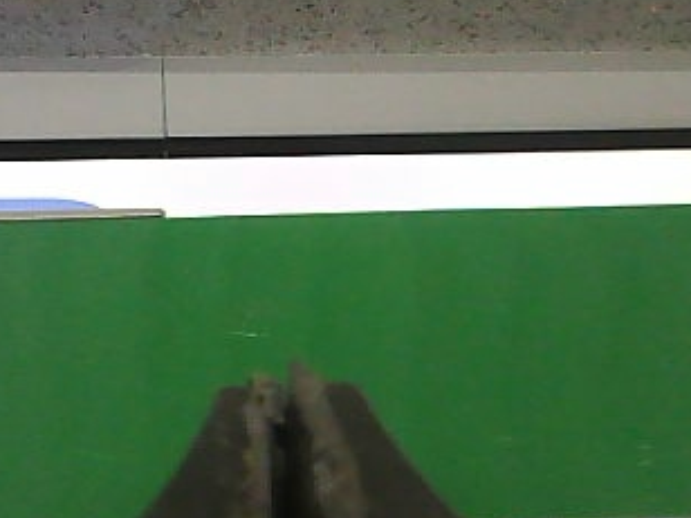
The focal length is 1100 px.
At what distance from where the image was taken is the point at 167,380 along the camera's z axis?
0.989 ft

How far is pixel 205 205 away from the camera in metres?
0.528

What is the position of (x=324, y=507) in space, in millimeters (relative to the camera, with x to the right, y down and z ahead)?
(-2, 20, 88)

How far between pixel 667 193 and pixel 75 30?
0.983 feet

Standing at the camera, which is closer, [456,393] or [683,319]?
[456,393]

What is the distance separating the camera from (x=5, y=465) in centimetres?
27.0

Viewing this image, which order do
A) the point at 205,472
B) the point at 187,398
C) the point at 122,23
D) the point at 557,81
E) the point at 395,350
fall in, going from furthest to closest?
the point at 557,81 > the point at 122,23 > the point at 395,350 > the point at 187,398 > the point at 205,472

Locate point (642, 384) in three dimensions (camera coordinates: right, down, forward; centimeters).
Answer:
(8.0, 3.4, 30.6)

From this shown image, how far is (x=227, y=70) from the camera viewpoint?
0.550 m

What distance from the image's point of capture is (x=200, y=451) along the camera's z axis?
3.78 inches

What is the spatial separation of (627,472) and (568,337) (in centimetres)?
5.6

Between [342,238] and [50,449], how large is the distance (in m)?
0.129

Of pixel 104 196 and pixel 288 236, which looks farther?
pixel 104 196

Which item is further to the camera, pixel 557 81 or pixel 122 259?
pixel 557 81

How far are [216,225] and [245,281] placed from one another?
0.036m

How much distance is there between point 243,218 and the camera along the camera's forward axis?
0.376 metres

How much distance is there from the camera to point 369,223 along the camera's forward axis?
378 millimetres

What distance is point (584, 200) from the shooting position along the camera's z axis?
54.6 cm

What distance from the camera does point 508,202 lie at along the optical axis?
1.772 feet

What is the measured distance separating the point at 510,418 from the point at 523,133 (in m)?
0.317

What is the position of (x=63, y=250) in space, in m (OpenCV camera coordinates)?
(-0.092, -0.003, 0.356)

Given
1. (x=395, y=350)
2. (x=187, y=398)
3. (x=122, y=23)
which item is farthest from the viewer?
(x=122, y=23)

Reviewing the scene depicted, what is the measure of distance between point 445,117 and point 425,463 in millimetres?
326
